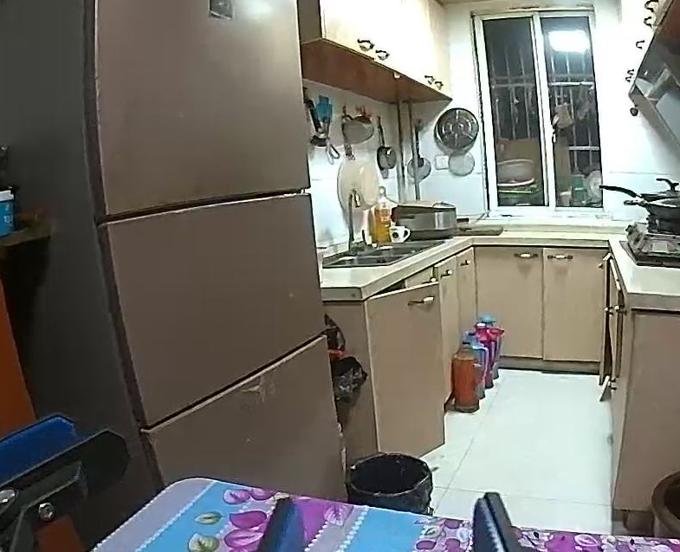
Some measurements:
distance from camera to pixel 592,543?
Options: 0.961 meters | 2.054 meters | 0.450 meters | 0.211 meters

0.450 meters

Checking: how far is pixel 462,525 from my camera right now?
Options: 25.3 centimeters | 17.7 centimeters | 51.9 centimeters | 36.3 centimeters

51.9 centimeters

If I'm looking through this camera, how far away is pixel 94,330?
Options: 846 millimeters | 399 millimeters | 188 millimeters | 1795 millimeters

846 millimeters

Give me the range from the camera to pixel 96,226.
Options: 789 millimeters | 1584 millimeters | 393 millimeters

789 millimeters

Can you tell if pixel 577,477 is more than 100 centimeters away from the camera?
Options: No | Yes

Yes

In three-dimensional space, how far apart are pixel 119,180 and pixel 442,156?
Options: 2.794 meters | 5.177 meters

2.794 meters

